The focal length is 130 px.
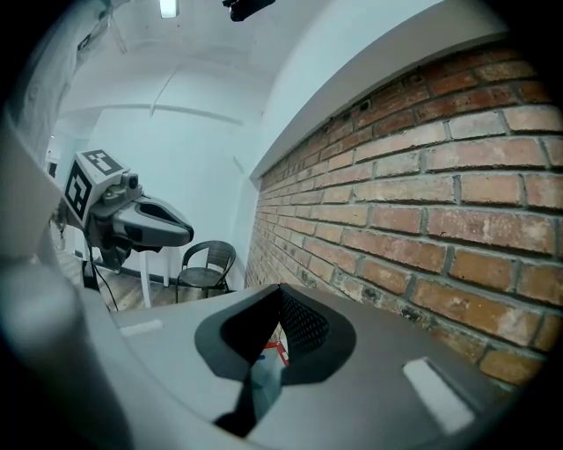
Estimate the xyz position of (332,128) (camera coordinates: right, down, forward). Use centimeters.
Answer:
(19.8, -35.5, 43.5)

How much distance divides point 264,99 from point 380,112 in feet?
6.375

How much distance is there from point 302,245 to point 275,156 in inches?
23.61

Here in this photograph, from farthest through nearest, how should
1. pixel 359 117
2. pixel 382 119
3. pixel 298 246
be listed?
pixel 298 246
pixel 359 117
pixel 382 119

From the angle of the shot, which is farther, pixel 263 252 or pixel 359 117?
pixel 263 252

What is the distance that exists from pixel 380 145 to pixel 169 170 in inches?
70.34

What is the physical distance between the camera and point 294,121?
1.485ft

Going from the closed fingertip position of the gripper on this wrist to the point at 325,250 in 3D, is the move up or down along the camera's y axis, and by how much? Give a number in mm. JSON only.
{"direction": "down", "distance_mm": 40}

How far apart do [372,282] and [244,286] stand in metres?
1.447

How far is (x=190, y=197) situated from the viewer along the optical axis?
1272 mm

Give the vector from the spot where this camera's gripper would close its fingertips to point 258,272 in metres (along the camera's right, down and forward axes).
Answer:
(-0.180, 0.356, 0.888)

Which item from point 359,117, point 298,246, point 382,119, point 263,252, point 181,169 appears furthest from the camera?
point 181,169

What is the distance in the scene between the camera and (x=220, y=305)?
6.6 cm

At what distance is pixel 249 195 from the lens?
1429 mm

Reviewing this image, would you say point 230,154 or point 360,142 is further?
point 230,154

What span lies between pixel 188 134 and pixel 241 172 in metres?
0.805

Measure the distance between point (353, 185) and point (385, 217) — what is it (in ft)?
0.439

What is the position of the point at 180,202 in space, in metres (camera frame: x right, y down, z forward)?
(-1.107, -0.193, 1.239)

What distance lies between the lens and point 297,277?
49.9cm

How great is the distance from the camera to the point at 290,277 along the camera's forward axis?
0.546 meters

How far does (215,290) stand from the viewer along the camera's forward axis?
1454 millimetres

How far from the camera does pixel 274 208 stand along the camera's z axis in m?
0.896

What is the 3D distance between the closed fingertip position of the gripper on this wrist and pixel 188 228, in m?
0.140

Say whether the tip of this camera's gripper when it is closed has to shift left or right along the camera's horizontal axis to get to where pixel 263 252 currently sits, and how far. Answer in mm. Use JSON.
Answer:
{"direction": "left", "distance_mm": 128}

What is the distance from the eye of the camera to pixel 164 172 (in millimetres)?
1146

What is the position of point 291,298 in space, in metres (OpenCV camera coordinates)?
(0.007, 0.057, 0.088)

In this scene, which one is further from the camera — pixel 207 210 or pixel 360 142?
pixel 207 210
